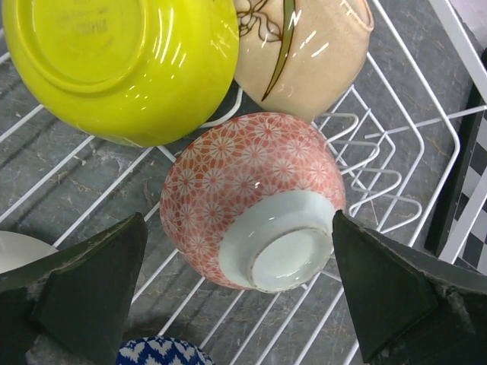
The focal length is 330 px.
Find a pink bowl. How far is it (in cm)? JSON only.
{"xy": [253, 193], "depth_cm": 15.8}
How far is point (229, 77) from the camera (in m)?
0.17
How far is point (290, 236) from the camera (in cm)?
15.9
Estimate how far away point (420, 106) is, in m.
0.39
